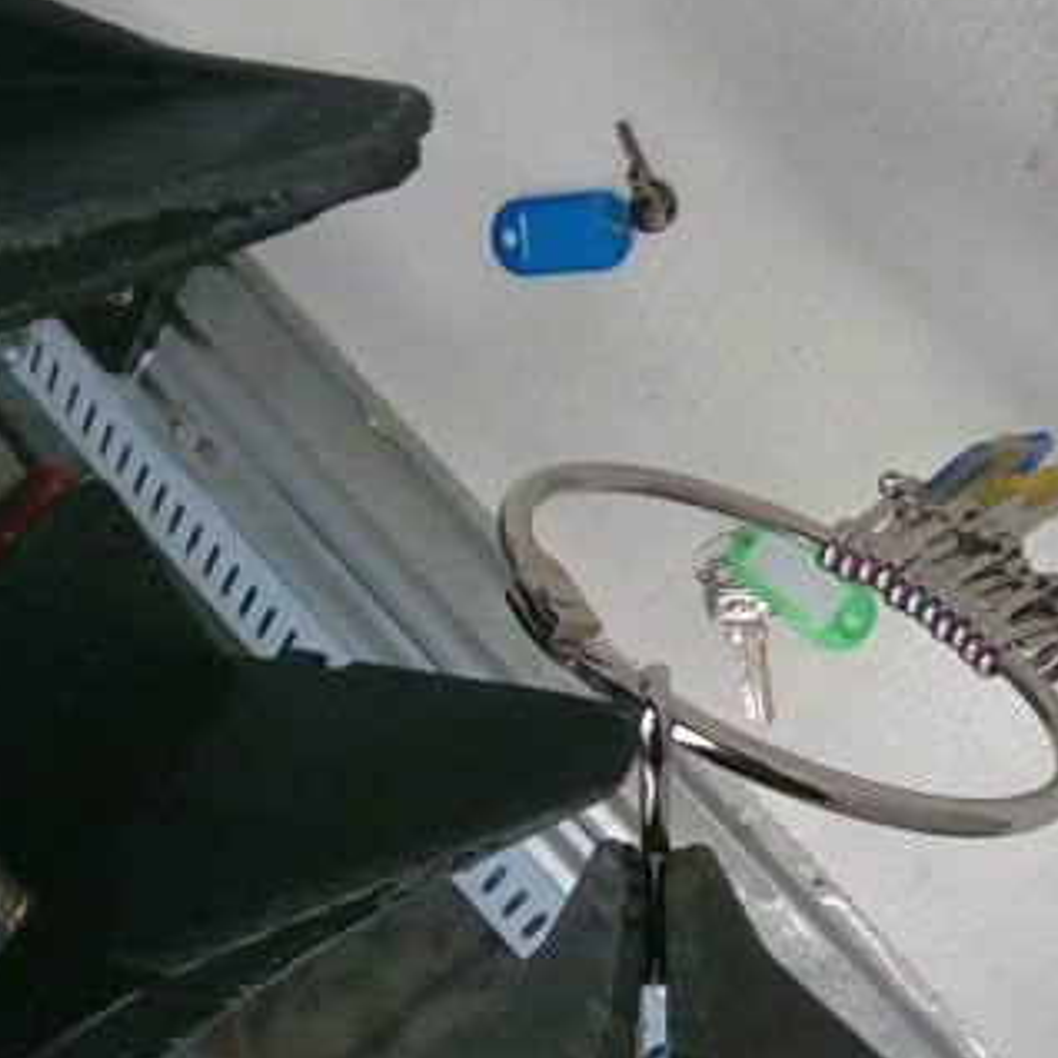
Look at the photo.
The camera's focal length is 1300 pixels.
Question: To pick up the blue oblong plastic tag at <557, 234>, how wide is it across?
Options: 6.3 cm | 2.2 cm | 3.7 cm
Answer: 2.2 cm

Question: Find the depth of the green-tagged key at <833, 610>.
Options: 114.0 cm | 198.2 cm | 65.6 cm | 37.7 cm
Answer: 37.7 cm

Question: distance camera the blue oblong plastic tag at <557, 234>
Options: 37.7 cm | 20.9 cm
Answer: 37.7 cm

